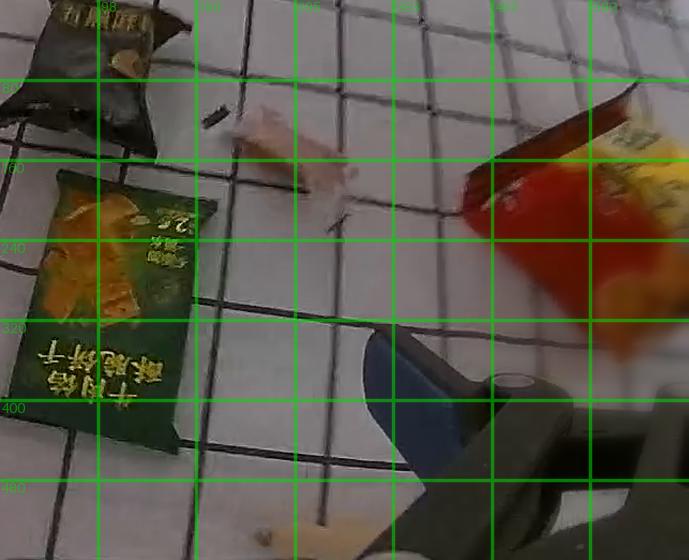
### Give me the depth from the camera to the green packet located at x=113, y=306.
Maybe 229mm.

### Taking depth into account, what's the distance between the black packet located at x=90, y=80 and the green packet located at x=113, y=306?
Approximately 74mm.

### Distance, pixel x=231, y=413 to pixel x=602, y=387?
Estimated: 135mm.

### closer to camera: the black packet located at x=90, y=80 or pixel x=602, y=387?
The black packet located at x=90, y=80 is closer to the camera.

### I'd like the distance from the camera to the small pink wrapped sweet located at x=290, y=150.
It's 268mm away.

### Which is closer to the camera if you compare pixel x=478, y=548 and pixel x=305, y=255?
Pixel x=478, y=548 is closest.

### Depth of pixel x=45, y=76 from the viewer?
That's 240mm.

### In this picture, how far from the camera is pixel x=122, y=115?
245mm.

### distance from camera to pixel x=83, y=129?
The depth is 244mm.

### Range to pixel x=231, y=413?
240mm.

